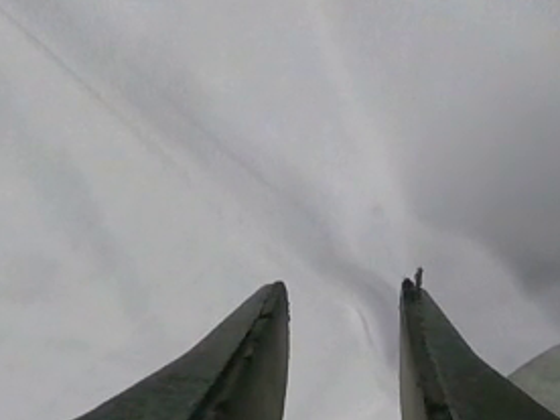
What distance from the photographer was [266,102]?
0.598 ft

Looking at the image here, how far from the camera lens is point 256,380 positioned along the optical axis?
11.3 centimetres

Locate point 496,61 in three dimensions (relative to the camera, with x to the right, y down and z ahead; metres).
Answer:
(0.045, -0.031, 0.160)

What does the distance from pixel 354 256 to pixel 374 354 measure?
0.032 m

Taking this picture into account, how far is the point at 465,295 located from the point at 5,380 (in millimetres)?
157

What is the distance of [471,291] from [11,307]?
0.452 ft

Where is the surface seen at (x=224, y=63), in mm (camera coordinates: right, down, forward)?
(-12, -33, 180)

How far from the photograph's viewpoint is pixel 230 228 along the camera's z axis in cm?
20.6

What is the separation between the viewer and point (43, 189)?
21.7 cm

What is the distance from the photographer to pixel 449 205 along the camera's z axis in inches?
7.19

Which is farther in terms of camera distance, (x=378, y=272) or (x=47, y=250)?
(x=47, y=250)

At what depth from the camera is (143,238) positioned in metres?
0.216

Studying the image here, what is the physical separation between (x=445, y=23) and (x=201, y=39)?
2.13 inches

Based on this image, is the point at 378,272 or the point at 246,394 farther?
the point at 378,272

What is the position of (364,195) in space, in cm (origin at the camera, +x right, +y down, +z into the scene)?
(2.0, -0.3, 18.8)

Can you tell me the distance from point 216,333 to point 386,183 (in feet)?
0.254

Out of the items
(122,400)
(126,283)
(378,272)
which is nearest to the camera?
(122,400)

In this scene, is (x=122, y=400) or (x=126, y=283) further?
(x=126, y=283)

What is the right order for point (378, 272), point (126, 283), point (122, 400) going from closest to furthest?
point (122, 400)
point (378, 272)
point (126, 283)

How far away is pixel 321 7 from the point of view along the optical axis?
0.166 m

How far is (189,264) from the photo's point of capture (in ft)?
0.710

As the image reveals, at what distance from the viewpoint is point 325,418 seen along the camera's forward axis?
235mm

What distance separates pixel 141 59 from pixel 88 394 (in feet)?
0.402
